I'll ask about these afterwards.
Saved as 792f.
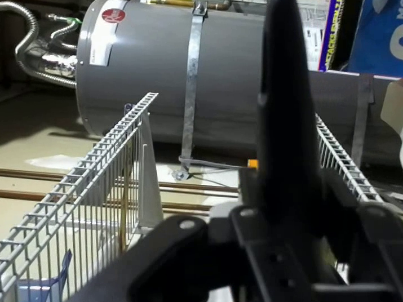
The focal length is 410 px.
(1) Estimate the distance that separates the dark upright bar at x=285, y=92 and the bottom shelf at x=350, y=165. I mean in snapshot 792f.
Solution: ~527 mm
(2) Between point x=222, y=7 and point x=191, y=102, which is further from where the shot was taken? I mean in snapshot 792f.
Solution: Point x=222, y=7
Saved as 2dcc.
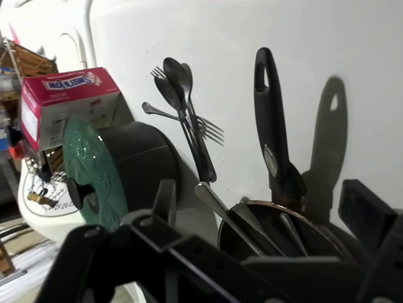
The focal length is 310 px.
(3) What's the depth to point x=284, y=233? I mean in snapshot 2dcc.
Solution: ~359 mm
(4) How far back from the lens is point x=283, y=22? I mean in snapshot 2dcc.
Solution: ~311 mm
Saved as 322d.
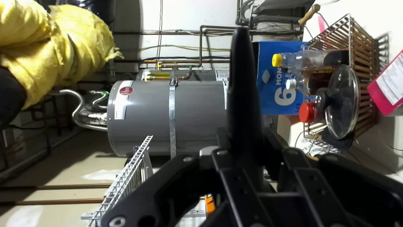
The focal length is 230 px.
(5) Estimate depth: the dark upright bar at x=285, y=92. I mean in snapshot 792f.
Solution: ~142 mm
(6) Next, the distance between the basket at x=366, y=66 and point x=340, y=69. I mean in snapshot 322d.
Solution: ~68 mm
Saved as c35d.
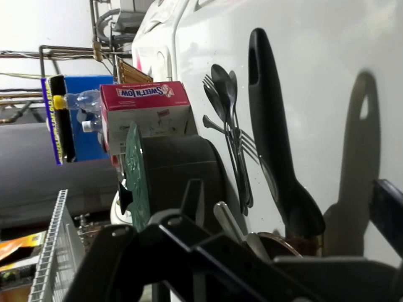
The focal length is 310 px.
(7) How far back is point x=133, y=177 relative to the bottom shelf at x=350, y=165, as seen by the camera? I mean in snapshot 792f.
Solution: ~300 mm
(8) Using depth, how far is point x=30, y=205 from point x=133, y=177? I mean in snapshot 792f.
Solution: ~331 mm
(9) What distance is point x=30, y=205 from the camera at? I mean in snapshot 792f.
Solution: ~1075 mm
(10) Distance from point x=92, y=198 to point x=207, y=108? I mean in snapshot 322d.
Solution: ~709 mm
